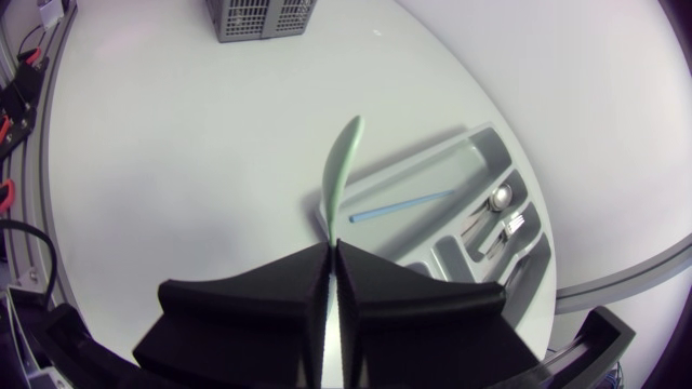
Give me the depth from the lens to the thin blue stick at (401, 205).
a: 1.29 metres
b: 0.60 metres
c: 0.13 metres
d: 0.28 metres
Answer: d
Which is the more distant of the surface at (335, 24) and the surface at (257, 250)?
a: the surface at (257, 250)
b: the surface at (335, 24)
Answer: b
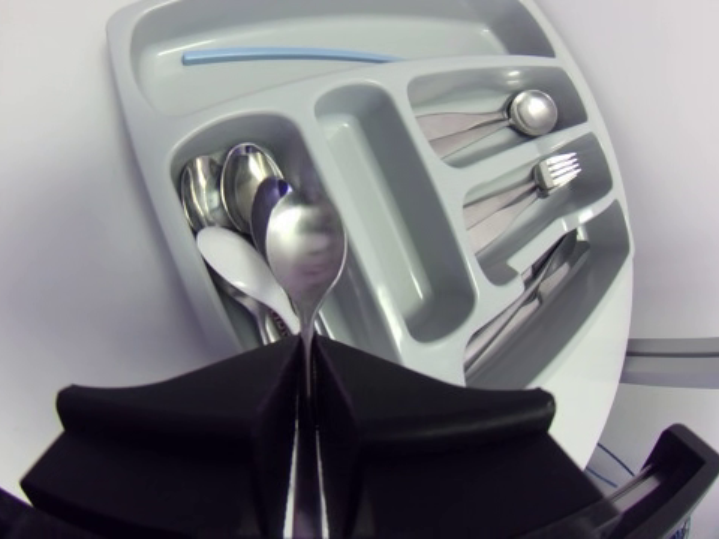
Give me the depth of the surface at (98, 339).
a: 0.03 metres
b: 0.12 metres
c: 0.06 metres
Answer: b
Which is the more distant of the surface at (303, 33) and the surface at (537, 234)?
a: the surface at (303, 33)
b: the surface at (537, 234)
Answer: b
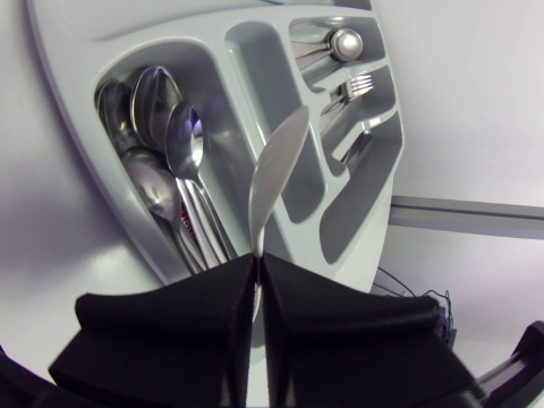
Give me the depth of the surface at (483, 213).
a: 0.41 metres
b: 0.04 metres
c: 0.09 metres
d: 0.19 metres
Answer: a
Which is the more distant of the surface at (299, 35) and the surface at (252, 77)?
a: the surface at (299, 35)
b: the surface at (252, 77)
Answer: a
